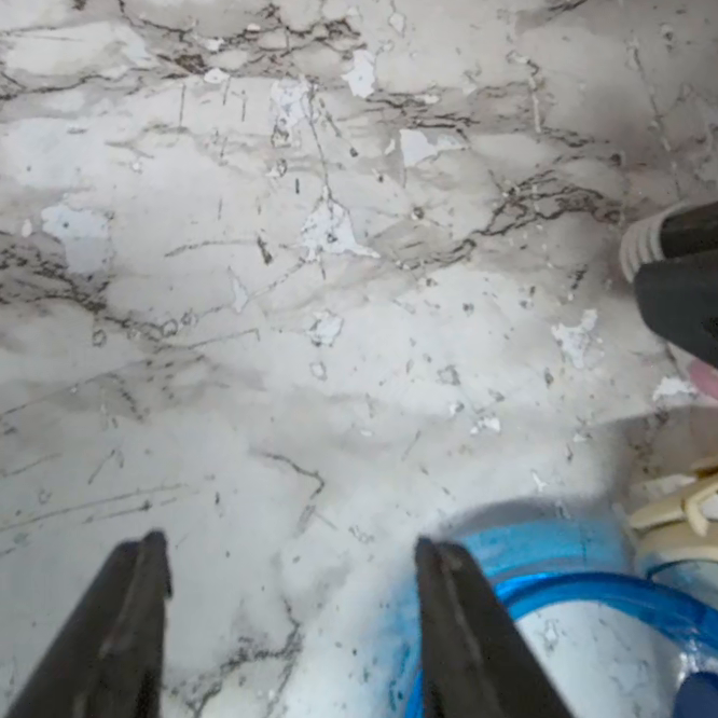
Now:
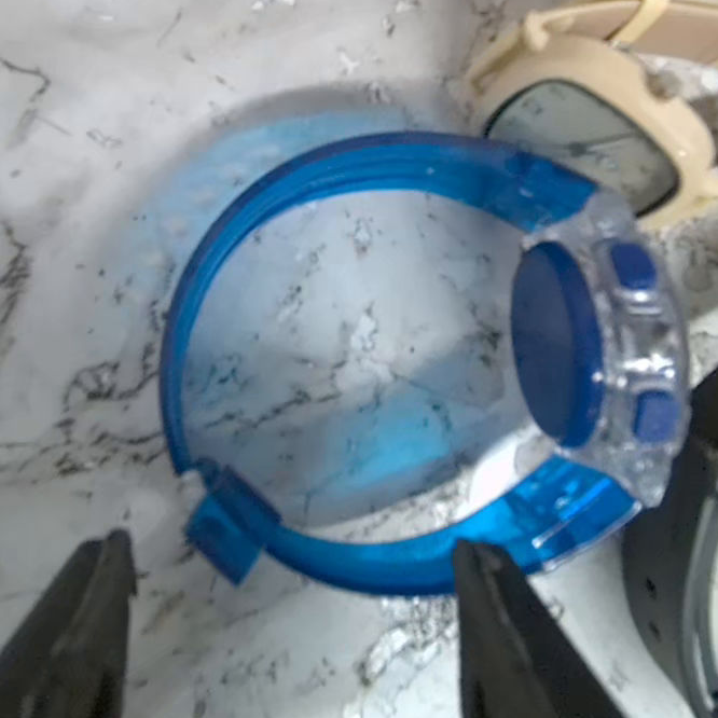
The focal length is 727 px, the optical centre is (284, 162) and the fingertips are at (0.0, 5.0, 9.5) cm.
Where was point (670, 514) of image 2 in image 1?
out of view
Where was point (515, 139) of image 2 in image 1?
[681, 582]
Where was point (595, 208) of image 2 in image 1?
out of view
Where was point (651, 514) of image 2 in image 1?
out of view
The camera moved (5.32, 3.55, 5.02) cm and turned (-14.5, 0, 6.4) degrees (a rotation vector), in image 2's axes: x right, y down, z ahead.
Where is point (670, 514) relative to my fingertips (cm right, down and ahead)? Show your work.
Same point in image 1: out of view, so can't triangulate
Depth by eye ~ 11.6 cm
Right of the camera ~ 6.2 cm
Down from the camera ~ 5.3 cm
Offset = (right, down, depth) - fingertips = (6.2, 5.3, 11.6) - (0.0, 5.0, 9.5) = (6.2, 0.3, 2.1) cm
Between the fingers? no
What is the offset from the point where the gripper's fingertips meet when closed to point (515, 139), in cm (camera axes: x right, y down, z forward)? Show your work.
Same point in image 1: (681, 582)
Lens distortion: small, but non-square pixels can throw off triangulation
Depth by eye ~ 12.4 cm
Right of the camera = (x - centre x) * depth / focal length = (515 - 284) * 12.4 / 727 = 3.9 cm
Down from the camera = (y - centre y) * depth / focal length = (139 - 162) * 12.4 / 727 = -0.4 cm
Offset = (right, down, depth) - fingertips = (3.9, -0.4, 12.4) - (0.0, 5.0, 9.5) = (3.9, -5.4, 2.9) cm
Between the fingers? no
